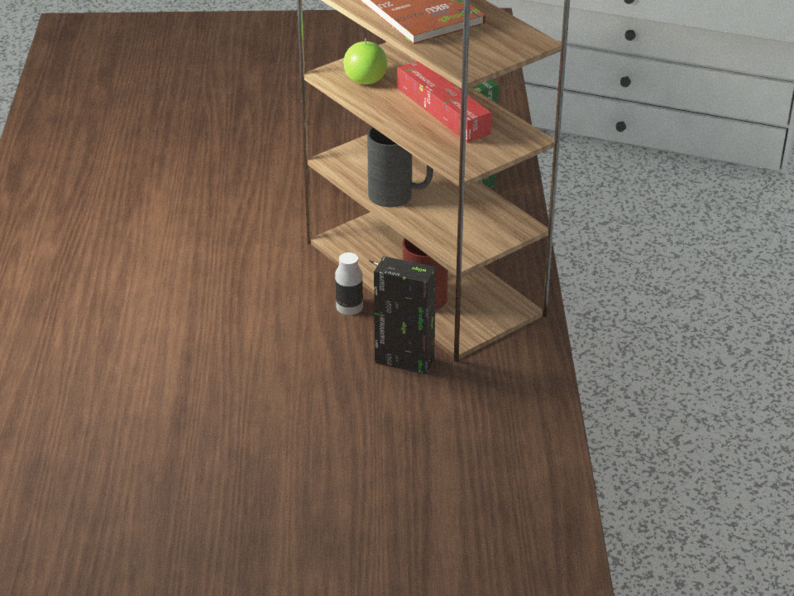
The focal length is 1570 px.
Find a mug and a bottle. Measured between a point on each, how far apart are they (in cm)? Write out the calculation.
Mug: pixel (390, 171), depth ~ 241.2 cm
Bottle: pixel (349, 285), depth ~ 247.3 cm
Gap in the image plane ~ 18.5 cm
Depth gap = 247.3 - 241.2 = 6.1 cm
Straight-line distance = sqrt(gap in the image plane**2 + depth gap**2) = sqrt(18.5**2 + 6.1**2) = 19.5 cm
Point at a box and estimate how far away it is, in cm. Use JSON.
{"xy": [442, 100], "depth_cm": 232.5}
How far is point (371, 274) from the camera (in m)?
2.579
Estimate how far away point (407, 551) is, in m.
2.106
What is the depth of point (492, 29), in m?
2.245
